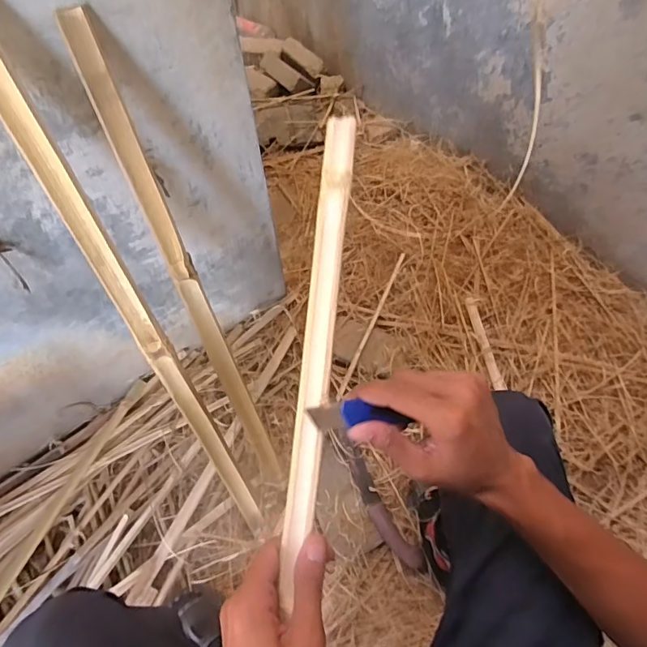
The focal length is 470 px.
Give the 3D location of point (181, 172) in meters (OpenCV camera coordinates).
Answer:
(-0.227, -0.241, 0.747)

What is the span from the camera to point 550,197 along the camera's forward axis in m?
1.198

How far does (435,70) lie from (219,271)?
2.774 ft

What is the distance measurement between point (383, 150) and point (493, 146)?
0.343 metres

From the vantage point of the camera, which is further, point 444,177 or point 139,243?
point 444,177

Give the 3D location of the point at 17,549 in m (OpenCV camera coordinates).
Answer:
(-0.575, 0.424, 0.879)

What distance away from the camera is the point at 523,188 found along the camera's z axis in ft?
4.122

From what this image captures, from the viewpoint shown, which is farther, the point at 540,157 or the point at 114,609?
the point at 540,157

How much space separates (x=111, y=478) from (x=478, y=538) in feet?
2.595

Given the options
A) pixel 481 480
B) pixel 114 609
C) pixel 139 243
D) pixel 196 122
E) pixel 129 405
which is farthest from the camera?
pixel 129 405

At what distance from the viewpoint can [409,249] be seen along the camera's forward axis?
47.48 inches

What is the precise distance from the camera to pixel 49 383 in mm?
889

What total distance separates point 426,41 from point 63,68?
3.367 ft

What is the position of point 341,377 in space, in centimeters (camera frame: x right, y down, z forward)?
(4.1, 12.0, 104.5)

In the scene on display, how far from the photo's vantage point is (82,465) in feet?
3.064

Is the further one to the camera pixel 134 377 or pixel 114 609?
pixel 134 377

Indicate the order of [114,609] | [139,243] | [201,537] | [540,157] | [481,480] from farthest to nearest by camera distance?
[540,157]
[201,537]
[139,243]
[114,609]
[481,480]

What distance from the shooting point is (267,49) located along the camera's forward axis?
1.684m

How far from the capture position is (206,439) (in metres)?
0.793

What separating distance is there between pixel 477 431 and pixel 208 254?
2.271 feet

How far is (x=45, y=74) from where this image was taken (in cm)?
53.9

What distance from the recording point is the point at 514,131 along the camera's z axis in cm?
117.8

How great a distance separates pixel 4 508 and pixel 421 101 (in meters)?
1.454
